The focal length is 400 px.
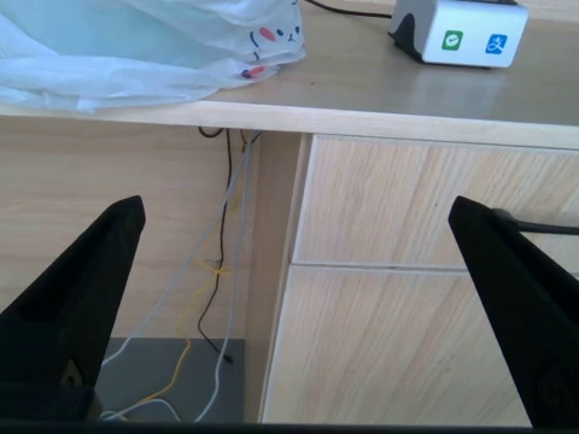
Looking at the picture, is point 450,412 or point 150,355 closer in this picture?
point 450,412

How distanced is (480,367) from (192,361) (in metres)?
0.80

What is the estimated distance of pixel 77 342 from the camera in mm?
77

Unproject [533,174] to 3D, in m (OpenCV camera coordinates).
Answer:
(0.198, -0.034, 0.327)

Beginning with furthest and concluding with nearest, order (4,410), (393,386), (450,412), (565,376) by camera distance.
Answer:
(450,412), (393,386), (565,376), (4,410)

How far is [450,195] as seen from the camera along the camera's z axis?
13.18 inches

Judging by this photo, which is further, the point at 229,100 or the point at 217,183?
the point at 217,183

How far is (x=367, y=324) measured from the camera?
17.34 inches

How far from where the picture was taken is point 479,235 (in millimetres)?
114

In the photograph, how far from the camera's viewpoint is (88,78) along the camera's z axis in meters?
0.22

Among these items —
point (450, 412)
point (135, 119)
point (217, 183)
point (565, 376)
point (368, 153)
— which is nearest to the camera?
point (565, 376)

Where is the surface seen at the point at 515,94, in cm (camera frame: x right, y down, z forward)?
(19.6, -10.6, 35.0)

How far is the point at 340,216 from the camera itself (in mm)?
339

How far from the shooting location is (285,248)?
36.8 centimetres

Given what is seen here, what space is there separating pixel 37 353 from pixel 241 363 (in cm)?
111.6

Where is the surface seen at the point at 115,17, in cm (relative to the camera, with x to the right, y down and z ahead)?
(-10.4, -11.9, 22.9)

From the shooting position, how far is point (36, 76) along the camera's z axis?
0.703 ft

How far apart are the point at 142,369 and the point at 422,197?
3.265 ft

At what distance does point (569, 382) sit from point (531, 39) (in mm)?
630

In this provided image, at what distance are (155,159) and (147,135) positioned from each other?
0.05 metres

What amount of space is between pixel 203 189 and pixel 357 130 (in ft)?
2.00

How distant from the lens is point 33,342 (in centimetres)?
6.7

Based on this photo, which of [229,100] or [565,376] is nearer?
[565,376]
